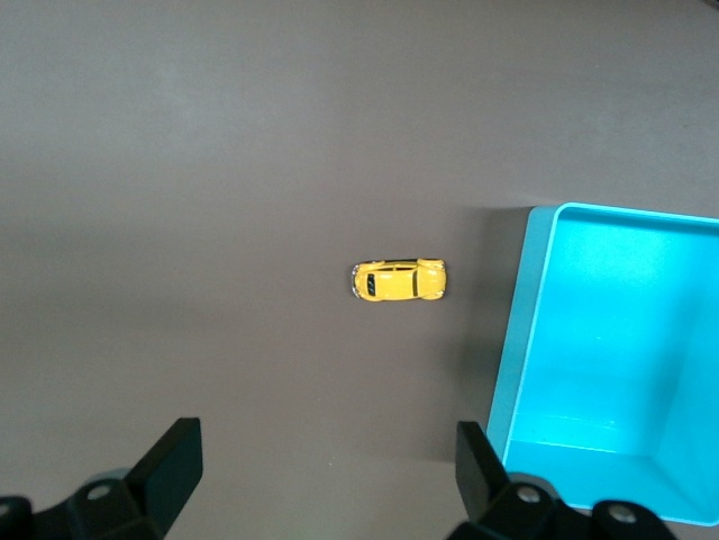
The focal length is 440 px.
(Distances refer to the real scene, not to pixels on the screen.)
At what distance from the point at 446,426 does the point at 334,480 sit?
0.562ft

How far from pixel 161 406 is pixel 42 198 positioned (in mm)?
302

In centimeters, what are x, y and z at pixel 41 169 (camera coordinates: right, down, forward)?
(-38.9, -12.4, 52.1)

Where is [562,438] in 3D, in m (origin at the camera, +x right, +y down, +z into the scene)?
(0.257, 0.214, 0.555)

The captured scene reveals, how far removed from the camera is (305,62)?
48.2cm

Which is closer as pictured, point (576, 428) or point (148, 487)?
point (148, 487)

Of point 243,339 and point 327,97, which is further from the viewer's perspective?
point 243,339

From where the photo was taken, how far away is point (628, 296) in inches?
20.27

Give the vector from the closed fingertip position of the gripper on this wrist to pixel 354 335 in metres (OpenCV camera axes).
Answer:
(0.001, 0.020, 0.382)

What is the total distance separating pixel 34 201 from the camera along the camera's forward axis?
530 millimetres

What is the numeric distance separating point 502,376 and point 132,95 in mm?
546

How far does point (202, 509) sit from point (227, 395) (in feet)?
0.603

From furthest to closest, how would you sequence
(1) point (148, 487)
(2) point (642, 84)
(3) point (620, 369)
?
(3) point (620, 369) > (2) point (642, 84) > (1) point (148, 487)

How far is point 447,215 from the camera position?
50.9cm

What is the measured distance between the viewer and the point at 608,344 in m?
0.528

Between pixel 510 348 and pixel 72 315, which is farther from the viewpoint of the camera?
pixel 72 315

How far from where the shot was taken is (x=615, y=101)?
1.553 feet

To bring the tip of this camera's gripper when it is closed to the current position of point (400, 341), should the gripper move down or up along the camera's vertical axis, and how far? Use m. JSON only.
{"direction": "down", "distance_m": 0.027}

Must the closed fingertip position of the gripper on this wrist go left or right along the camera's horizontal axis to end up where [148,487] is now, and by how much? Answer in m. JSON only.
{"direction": "left", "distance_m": 0.045}

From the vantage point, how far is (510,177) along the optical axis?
49.6cm

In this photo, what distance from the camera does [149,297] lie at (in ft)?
1.798

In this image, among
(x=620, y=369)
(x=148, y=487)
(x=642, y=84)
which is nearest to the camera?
(x=148, y=487)

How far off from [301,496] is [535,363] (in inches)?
14.26

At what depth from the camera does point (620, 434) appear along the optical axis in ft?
1.803

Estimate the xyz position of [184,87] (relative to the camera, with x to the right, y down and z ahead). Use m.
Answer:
(-0.203, -0.211, 0.493)

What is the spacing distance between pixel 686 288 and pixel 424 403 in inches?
13.46

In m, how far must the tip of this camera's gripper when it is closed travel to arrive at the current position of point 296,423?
0.441
